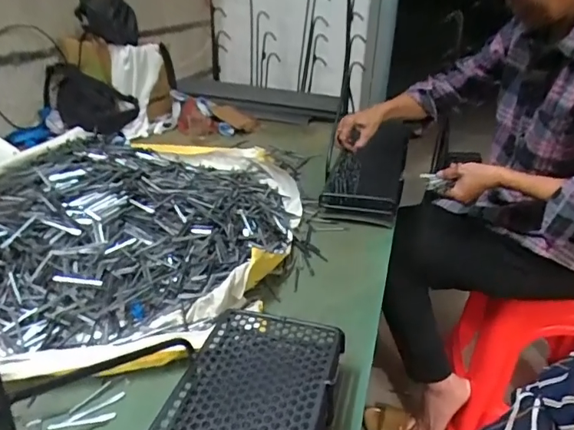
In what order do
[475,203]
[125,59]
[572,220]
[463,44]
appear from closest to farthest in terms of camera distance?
[572,220] < [475,203] < [125,59] < [463,44]

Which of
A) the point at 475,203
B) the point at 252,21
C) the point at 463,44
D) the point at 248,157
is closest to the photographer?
the point at 475,203

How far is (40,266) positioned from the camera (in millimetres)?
698

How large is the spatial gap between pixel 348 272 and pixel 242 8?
73.50 inches

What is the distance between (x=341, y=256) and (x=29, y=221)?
524 mm

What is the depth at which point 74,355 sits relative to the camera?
563 mm

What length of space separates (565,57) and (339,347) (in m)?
0.67

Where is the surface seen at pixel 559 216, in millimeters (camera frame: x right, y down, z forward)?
(470, 3, 812)

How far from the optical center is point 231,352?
1.710 ft

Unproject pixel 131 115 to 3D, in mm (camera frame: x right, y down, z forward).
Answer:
(-471, -301, 1422)

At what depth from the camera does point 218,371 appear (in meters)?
0.50

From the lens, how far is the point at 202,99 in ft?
5.24

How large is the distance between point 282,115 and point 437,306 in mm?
857

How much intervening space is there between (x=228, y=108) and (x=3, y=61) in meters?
0.67

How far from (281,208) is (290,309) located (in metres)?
0.32

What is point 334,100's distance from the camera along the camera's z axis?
5.168ft

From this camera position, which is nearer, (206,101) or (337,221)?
(337,221)

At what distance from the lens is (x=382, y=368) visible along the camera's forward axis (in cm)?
134.7

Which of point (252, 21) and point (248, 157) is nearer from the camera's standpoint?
point (248, 157)

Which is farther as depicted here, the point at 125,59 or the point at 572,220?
the point at 125,59

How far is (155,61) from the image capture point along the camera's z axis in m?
1.41

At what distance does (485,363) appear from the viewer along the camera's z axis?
1.13 meters

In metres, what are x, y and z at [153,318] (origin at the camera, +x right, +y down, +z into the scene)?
(-0.181, 0.140, 0.637)
